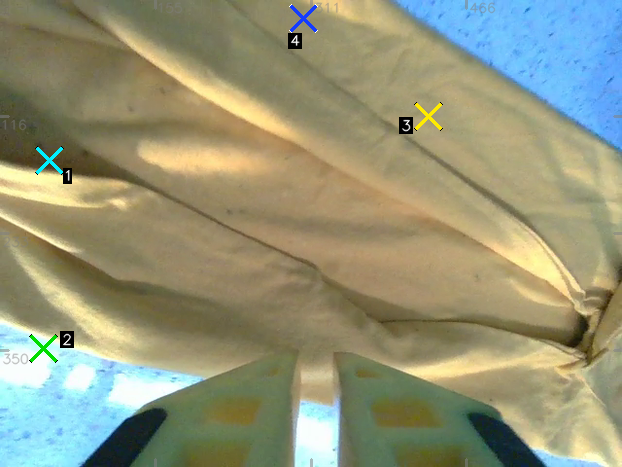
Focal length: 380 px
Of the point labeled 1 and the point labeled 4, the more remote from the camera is the point labeled 4.
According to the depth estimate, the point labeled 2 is 174 mm from the camera.
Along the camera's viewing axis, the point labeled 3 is 217 mm out.
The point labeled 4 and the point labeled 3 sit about 87 mm from each other.
